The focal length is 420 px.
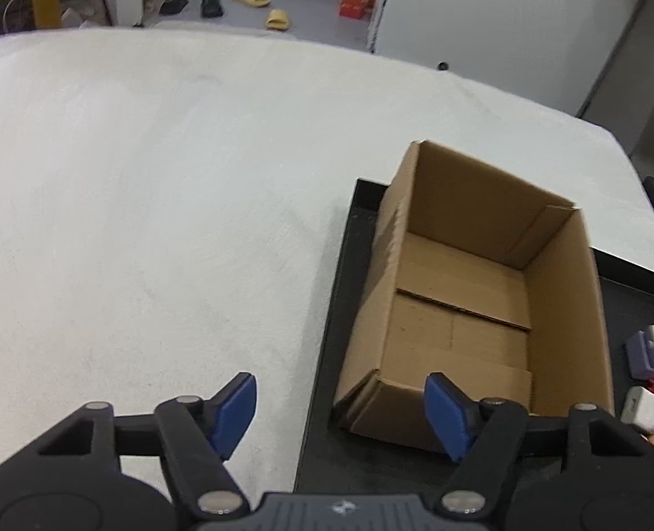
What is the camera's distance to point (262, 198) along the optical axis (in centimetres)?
38.5

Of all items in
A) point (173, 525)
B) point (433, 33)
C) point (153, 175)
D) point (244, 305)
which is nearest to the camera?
point (173, 525)

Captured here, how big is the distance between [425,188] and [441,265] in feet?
0.222

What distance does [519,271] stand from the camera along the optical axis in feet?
1.173

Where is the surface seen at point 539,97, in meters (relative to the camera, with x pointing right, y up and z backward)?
(0.901, 0.732, -1.514)

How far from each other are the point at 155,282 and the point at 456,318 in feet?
0.787

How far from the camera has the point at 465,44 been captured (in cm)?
143.1

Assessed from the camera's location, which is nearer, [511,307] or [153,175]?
[511,307]

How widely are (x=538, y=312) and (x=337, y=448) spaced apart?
196 mm

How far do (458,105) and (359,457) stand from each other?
1.704ft

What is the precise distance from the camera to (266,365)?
0.283 m

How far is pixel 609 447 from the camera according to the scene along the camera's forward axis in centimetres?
7.2

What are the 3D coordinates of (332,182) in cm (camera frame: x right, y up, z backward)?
(0.6, 8.4, -41.5)

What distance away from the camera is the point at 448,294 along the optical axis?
1.084 feet

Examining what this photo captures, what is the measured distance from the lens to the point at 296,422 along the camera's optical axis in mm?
262

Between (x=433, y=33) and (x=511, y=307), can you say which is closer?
(x=511, y=307)

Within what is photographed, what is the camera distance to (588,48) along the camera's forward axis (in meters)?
1.266

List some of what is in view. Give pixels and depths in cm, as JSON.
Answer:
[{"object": "open brown cardboard box", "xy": [480, 311], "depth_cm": 32.4}]
